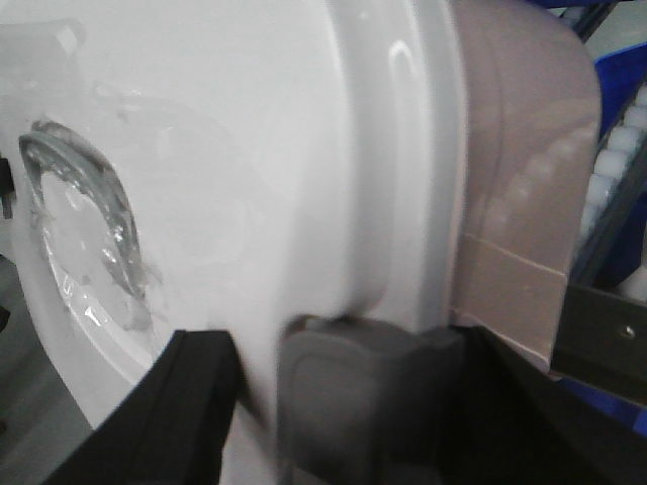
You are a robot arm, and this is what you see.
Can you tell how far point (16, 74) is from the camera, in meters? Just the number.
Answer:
0.188
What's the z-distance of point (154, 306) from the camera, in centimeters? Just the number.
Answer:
15.9
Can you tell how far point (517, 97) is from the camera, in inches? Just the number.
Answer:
3.9
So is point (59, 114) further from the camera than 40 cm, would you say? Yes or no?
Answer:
no
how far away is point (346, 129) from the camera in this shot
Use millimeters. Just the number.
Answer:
82
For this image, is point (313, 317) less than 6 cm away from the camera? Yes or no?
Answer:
no
